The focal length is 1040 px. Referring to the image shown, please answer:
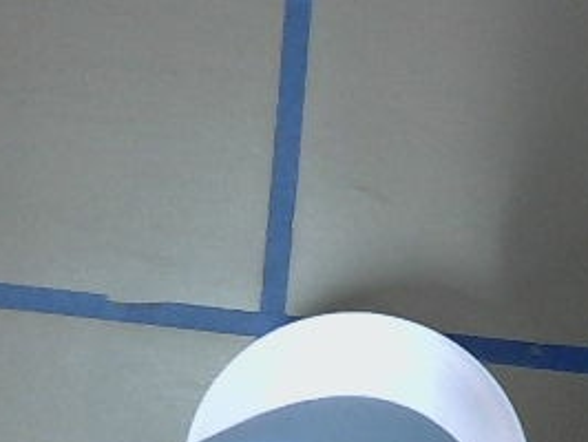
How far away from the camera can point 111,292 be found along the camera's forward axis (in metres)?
0.422

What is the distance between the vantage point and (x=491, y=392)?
363mm

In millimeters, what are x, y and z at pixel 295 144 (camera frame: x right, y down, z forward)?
(1, -28, 398)

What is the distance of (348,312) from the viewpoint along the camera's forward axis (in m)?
0.402

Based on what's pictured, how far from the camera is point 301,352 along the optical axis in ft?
1.231

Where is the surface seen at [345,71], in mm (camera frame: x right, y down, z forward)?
(20, -55, 391)

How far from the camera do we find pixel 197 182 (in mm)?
408

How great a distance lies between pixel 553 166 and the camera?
37.8cm

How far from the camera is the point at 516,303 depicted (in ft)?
1.271

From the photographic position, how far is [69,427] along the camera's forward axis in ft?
1.420

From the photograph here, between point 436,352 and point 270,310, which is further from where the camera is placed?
point 270,310

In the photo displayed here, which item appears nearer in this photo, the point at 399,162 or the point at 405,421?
the point at 405,421

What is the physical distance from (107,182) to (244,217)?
2.14 inches

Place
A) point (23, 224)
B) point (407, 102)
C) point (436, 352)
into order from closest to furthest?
point (436, 352) → point (407, 102) → point (23, 224)

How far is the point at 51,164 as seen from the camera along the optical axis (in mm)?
420

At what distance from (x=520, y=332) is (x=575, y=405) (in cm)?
3.6

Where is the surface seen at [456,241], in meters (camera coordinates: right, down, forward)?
(0.061, 0.008, 0.389)

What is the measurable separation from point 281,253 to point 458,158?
0.254 ft

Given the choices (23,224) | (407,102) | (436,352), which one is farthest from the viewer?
(23,224)

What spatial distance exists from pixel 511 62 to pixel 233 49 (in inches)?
4.06

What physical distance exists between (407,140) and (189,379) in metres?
0.129

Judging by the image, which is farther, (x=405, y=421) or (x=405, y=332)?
(x=405, y=332)
